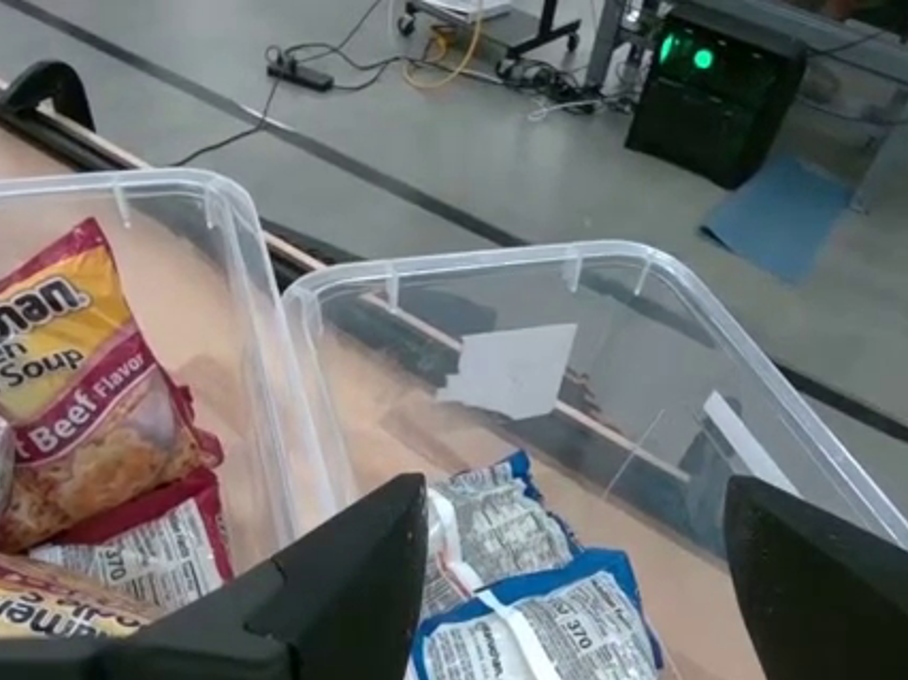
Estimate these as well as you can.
1. From the hand camera, give the packet at column 1, row 595's vertical offset from the gripper centerline.
Approximately 0.070 meters down.
2. The packet at column 1, row 595, left or right of the fingertips, and how much?
Probably 0.160 meters left.
3. Would the hand remain short of the packet at column 1, row 595 following a 0.03 meters forward move along its axis?
Yes
